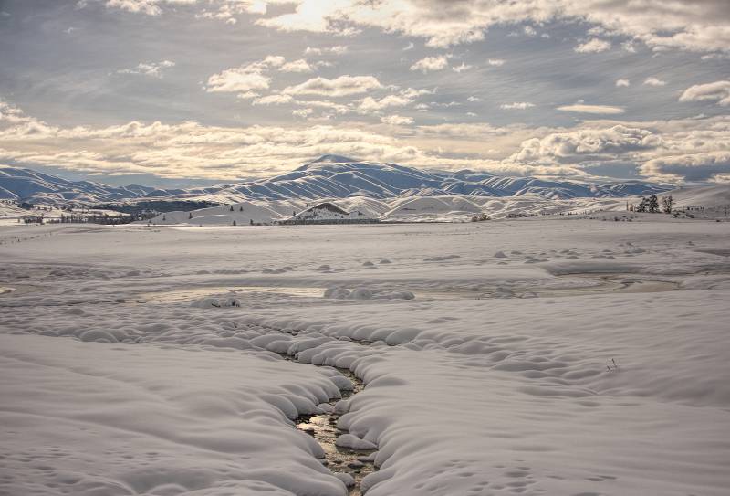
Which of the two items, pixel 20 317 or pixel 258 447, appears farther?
pixel 20 317

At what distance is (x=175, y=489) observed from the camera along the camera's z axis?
18.4 ft

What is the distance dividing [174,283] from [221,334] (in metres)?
13.4

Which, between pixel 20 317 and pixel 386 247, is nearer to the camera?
pixel 20 317

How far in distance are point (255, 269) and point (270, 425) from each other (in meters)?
25.4

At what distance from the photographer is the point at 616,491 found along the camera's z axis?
521 cm

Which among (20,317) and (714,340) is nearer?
(714,340)

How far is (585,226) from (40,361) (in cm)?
7825

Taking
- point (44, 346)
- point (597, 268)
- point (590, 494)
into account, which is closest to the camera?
point (590, 494)

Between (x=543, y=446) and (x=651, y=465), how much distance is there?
124 cm

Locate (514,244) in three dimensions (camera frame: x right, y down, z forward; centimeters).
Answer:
(1319, -32, 4659)

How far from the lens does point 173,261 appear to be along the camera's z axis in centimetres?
3819

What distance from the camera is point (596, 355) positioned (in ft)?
37.1

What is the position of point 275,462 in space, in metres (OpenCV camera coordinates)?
(-1.14, 2.72, 6.69)

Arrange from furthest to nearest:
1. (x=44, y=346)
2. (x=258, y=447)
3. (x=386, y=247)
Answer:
(x=386, y=247)
(x=44, y=346)
(x=258, y=447)

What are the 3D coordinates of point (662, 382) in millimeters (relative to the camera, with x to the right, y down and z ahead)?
(5336, 2410, 9469)

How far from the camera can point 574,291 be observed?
870 inches

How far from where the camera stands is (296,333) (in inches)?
623

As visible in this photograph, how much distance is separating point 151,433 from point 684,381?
879 cm

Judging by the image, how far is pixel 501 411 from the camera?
8.55 m

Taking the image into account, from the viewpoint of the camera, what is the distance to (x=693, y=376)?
9.39 metres

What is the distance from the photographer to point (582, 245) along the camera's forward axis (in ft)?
144

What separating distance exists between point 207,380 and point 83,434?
10.9 feet
